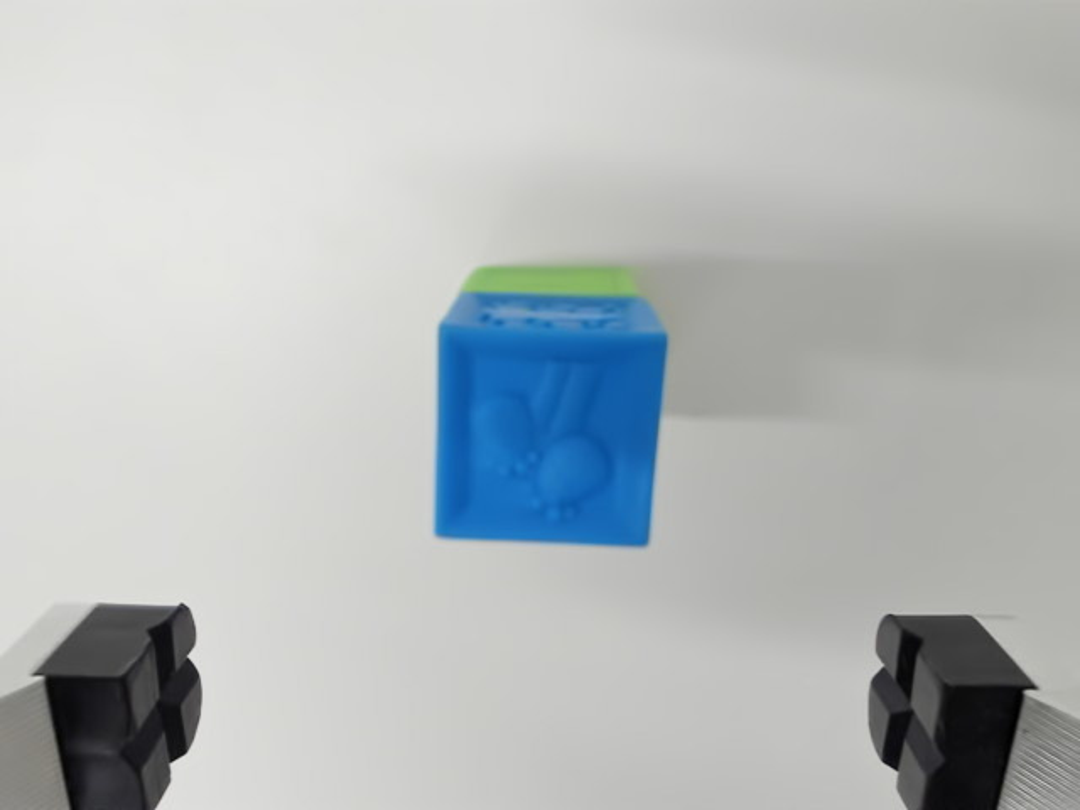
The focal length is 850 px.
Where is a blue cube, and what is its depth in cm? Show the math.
Pixel: (549, 378)
Endpoints: (440, 413), (657, 420)
Apparent span = √((657 - 440)² + (420 - 413)²) = 217 px
Physical span ≈ 5.2 cm
Distance from the camera = focal length · physical span / apparent span = 850 · 5.2 / 217 = 20.4 cm
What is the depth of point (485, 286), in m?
0.26
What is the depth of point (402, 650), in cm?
33.7
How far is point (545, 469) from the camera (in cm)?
20.7
